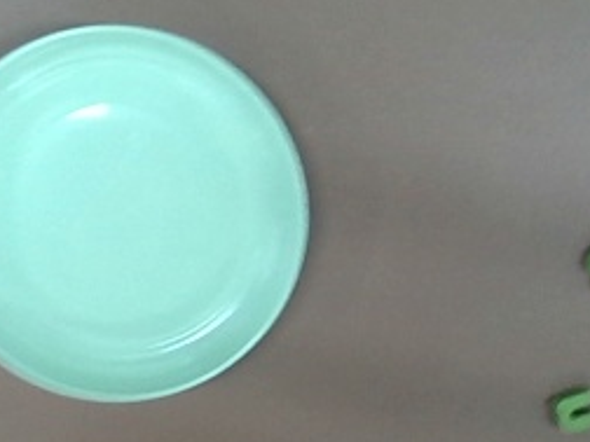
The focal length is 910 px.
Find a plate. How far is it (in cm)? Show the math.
Pixel: (118, 190)
Edges: (114, 26), (114, 401)
Size in the image = 401 − 26 = 375 px
Physical size ≈ 20.0 cm
Depth = focal length × physical size / size in the image = 910 × 20.0 / 375 = 48.5 cm
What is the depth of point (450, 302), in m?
0.531
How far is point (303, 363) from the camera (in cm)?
53.6
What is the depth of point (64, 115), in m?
0.483
